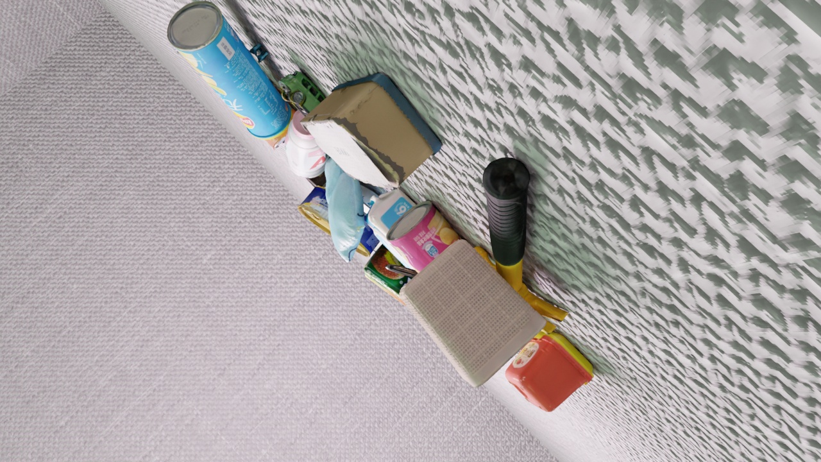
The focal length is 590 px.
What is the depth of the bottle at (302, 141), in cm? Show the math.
Edges: (292, 116), (323, 172)
Physical size across the line of sight: about 9.4 cm
Size in the image = sqrt((323 - 292)^2 + (172 - 116)^2) = 64 px
Distance = focal length * physical size / size in the image = 590 * 9.4 / 64 = 86.7 cm
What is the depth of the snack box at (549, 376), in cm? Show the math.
Edges: (524, 397), (574, 346)
Physical size across the line of sight: about 8.8 cm
Size in the image = sqrt((574 - 524)^2 + (397 - 346)^2) = 71 px
Distance = focal length * physical size / size in the image = 590 * 8.8 / 71 = 73.1 cm
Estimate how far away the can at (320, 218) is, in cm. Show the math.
Edges: (307, 196), (372, 251)
Physical size across the line of sight: about 13.7 cm
Size in the image = sqrt((372 - 307)^2 + (251 - 196)^2) = 85 px
Distance = focal length * physical size / size in the image = 590 * 13.7 / 85 = 95.1 cm
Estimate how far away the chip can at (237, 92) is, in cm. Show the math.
Edges: (178, 40), (273, 145)
Physical size across the line of sight: about 22.0 cm
Size in the image = sqrt((273 - 178)^2 + (145 - 40)^2) = 142 px
Distance = focal length * physical size / size in the image = 590 * 22.0 / 142 = 91.4 cm
